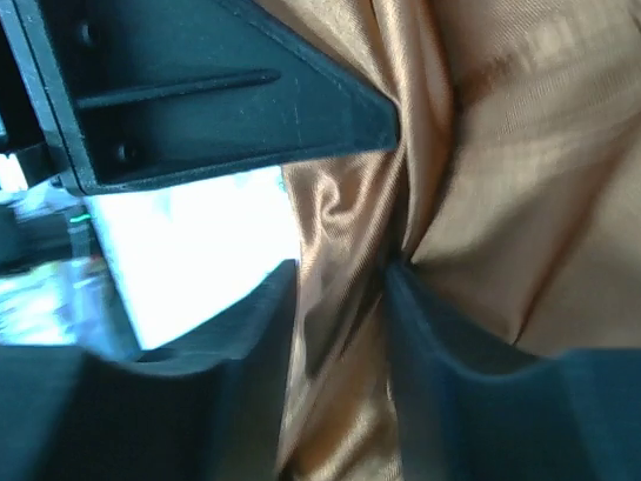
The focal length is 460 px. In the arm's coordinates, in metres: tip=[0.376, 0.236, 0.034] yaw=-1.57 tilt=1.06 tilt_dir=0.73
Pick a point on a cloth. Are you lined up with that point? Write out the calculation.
Cloth: at (545, 54)
Where the gripper would land if lowered straight down: (340, 269)
Gap right in the image ≈ 0.055 m
Gap up in the image ≈ 0.062 m
Image right, in the arm's axes = (cos(yaw), sin(yaw)) = (cos(-1.57), sin(-1.57)) = (0.001, -1.000)
Image up, in the arm's axes = (-sin(yaw), cos(yaw)) = (1.000, 0.001)
Move = gap right × image right + gap up × image up = 0.055 × (0.001, -1.000) + 0.062 × (1.000, 0.001) = (0.062, -0.055) m
New position = tip + move = (0.376, 0.236) + (0.062, -0.055) = (0.438, 0.181) m
Length of the move = √(0.062² + (-0.055)²) = 0.083 m
Lined up (within 0.02 m)? 0.083 ≥ 0.02, so no
